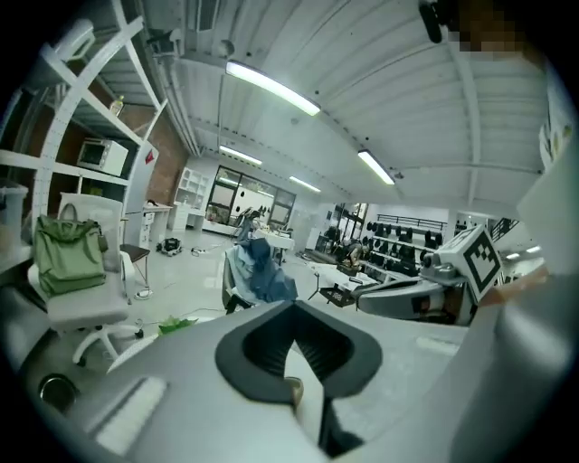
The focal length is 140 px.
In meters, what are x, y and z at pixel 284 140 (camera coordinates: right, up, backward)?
(-0.139, 2.066, -2.712)

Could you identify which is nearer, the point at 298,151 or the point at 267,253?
the point at 267,253

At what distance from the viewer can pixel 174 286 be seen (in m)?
1.207

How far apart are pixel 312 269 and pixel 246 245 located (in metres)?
0.988

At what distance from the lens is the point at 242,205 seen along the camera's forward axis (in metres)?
4.442

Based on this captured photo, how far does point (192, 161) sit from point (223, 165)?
105.4cm

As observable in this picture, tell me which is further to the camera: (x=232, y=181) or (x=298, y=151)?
(x=232, y=181)

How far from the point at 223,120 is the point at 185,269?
309.0 centimetres

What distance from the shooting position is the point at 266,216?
181.57 inches

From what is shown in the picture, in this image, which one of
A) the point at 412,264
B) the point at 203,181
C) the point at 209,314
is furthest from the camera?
the point at 203,181

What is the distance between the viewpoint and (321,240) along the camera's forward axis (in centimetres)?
473.7

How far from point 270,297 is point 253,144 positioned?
3.544 metres

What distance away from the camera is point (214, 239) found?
372.7 centimetres

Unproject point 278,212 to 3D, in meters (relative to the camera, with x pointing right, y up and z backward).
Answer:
(-0.435, 0.694, -4.682)

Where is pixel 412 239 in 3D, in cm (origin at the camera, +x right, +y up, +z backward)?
(273.6, -14.1, -249.2)

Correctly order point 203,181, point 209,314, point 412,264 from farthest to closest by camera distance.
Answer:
point 203,181
point 412,264
point 209,314

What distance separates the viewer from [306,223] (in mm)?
4773

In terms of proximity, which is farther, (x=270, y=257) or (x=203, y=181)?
(x=203, y=181)

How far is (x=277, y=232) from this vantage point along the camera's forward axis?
117.73 inches

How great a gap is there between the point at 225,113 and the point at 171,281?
3.109 m

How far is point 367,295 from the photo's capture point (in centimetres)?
14.8

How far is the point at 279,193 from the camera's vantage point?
465.2cm

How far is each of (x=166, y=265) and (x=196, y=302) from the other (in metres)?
0.896
